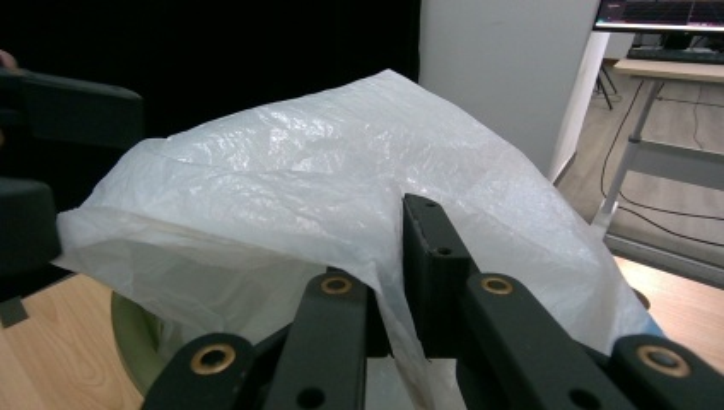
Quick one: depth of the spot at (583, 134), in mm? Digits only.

2732

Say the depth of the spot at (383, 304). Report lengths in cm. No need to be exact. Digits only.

8

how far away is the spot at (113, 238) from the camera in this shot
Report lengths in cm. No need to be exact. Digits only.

9

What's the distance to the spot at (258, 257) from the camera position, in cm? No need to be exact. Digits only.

9

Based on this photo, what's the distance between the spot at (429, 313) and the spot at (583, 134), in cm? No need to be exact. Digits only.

316

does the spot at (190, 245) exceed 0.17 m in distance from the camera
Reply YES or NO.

NO

